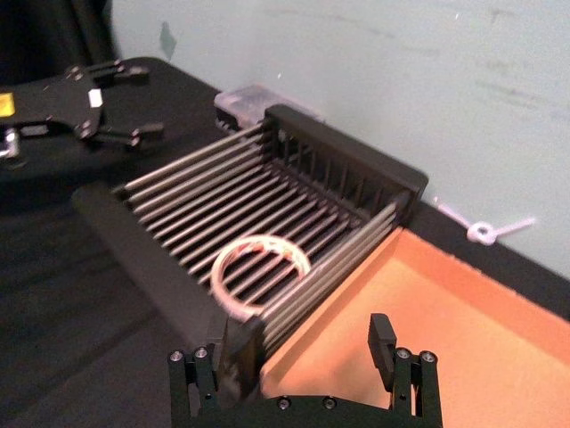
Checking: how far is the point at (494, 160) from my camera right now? approx. 14.2 in
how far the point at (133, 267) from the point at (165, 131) approx. 14.1 in
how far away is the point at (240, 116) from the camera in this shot approx. 20.0 in
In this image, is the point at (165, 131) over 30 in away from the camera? no
